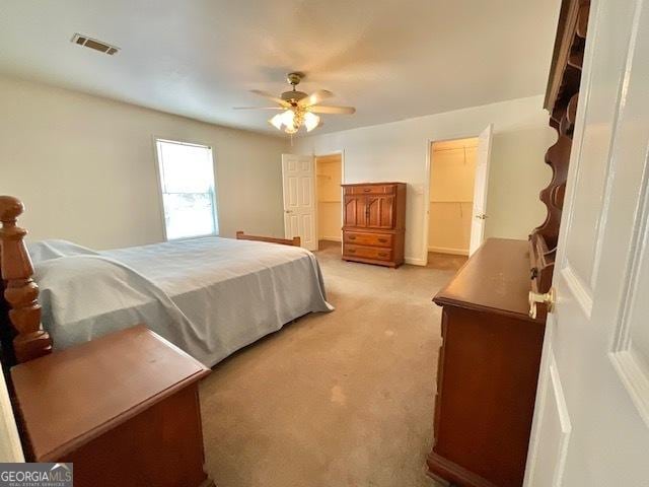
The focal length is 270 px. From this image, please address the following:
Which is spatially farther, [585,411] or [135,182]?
[135,182]

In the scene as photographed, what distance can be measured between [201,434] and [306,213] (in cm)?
480

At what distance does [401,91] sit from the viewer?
324cm

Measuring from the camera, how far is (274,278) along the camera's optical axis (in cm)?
243

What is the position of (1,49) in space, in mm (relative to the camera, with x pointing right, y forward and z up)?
(-2704, 2244, 1626)

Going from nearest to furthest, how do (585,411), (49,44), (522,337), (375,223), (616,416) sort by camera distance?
(616,416) < (585,411) < (522,337) < (49,44) < (375,223)

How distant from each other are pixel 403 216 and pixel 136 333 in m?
4.17

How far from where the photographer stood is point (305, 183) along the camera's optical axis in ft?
18.3

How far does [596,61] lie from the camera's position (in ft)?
1.77

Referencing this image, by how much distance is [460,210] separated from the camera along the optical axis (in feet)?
17.4

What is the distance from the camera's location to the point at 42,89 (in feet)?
9.55

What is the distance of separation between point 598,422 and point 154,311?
1.86 metres

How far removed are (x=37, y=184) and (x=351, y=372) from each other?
384cm

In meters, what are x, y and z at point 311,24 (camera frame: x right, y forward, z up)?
(-0.09, 1.94, 1.59)

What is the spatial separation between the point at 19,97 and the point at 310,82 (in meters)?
3.04

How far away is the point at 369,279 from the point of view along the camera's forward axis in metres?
3.98

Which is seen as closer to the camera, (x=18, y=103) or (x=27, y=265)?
(x=27, y=265)

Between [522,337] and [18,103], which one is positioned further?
[18,103]

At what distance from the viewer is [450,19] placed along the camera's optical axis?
75.0 inches

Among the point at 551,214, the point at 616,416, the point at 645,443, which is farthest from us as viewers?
the point at 551,214

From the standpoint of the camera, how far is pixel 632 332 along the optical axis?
0.30 metres

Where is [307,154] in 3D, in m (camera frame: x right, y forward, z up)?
(-0.36, 5.82, 1.93)

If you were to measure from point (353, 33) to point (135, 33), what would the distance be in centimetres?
167
